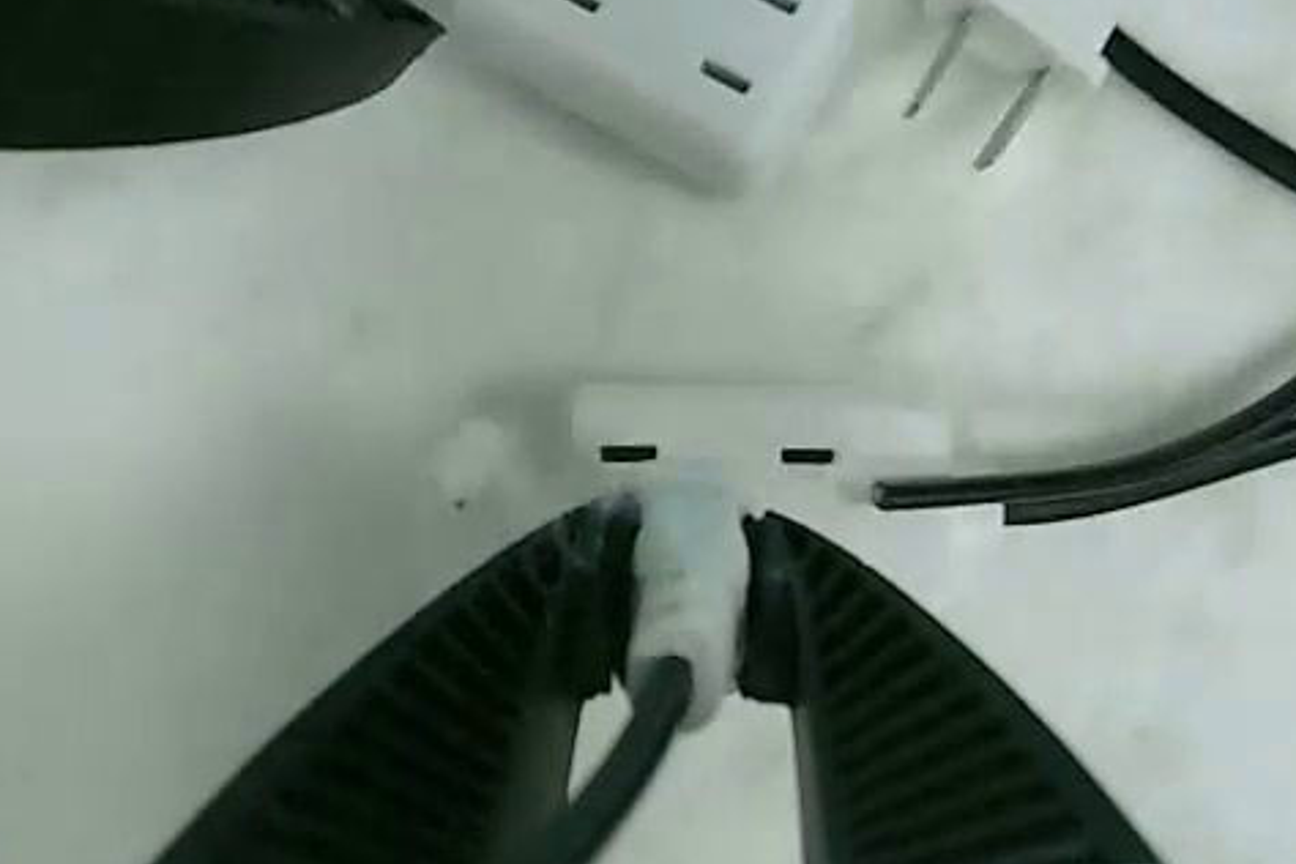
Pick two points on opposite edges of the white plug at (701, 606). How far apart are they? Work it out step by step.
Actual size ≈ 1.1 cm
Edge pixels: (636, 602), (745, 609)
Size in the image = √((745 − 636)² + (609 − 602)²) = 109 px
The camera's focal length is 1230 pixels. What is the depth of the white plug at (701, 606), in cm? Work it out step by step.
Distance from the camera = focal length × actual size / size in the image = 1230 × 1.1 / 109 = 12.4 cm
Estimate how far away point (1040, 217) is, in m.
0.169
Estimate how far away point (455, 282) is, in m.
0.169
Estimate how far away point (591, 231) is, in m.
0.169
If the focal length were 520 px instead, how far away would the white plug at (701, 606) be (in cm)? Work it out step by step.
Distance from the camera = focal length × actual size / size in the image = 520 × 1.1 / 109 = 5.2 cm
